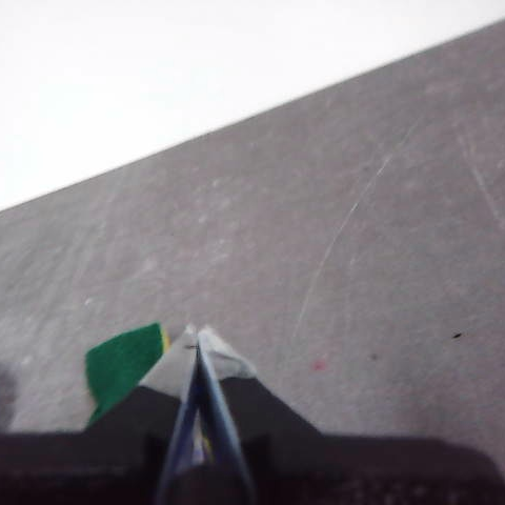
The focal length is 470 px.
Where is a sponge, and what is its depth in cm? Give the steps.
Location: (119, 362)
Endpoints: (89, 387), (163, 329)
Size in pixels = √((163 − 89)² + (387 − 329)²) = 94 px
Real size ≈ 7.0 cm
Distance = focal length × real size / size in pixels = 470 × 7.0 / 94 = 35.0 cm
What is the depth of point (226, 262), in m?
0.467
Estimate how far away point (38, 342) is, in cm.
48.8
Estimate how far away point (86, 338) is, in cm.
46.0
